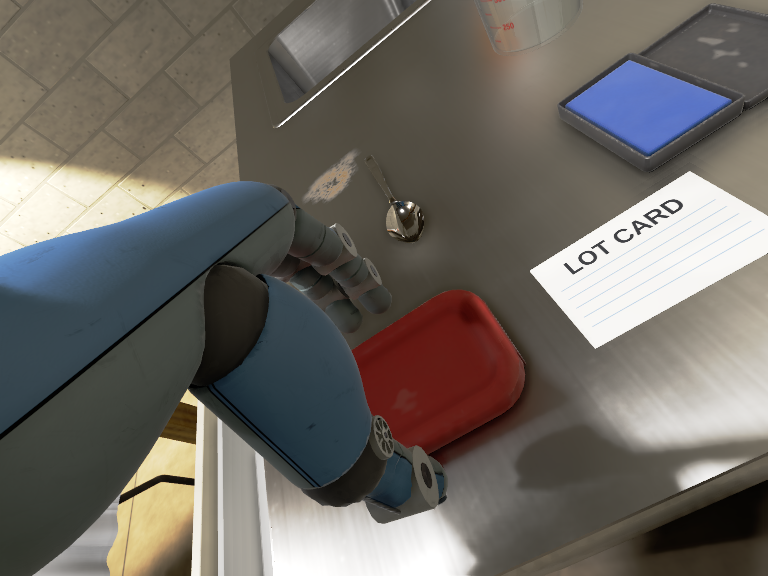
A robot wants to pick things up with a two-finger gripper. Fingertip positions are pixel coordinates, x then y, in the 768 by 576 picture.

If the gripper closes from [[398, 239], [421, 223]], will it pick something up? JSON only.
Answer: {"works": false, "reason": "too_narrow"}

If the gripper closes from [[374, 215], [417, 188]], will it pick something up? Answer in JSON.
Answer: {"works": true}

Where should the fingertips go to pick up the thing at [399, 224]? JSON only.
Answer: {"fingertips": [[381, 205], [402, 191]]}

